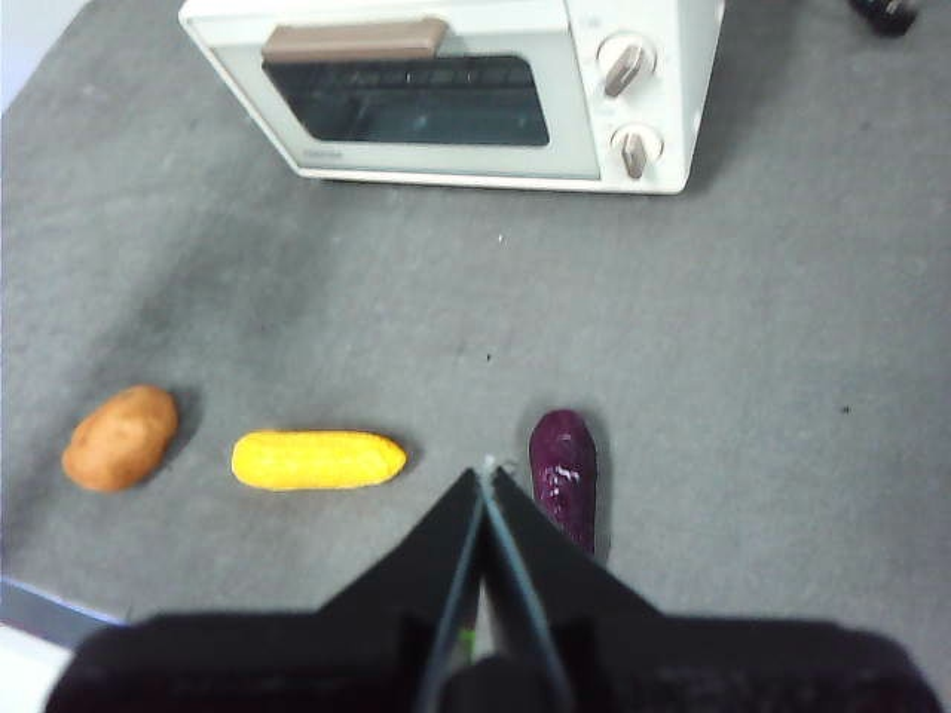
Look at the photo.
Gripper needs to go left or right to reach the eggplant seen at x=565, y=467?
Right.
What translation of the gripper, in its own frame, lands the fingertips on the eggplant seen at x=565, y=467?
Right: 5.0 centimetres, down: 14.7 centimetres, forward: 25.3 centimetres.
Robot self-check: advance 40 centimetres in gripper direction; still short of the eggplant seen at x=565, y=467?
No.
